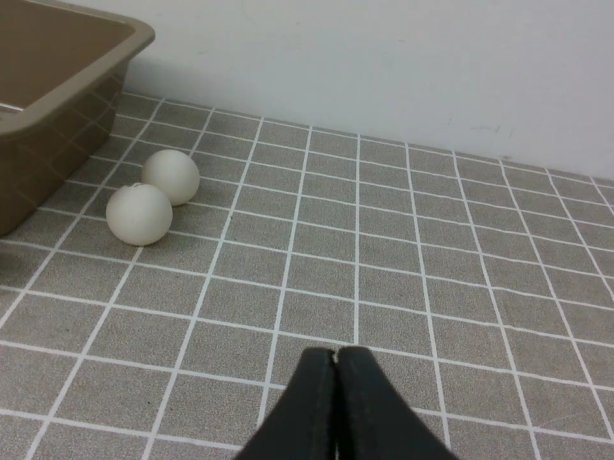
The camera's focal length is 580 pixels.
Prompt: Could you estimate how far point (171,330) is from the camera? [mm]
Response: Roughly 326mm.

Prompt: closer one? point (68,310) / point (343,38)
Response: Point (68,310) is closer.

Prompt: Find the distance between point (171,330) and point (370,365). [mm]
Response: Straight line: 241mm.

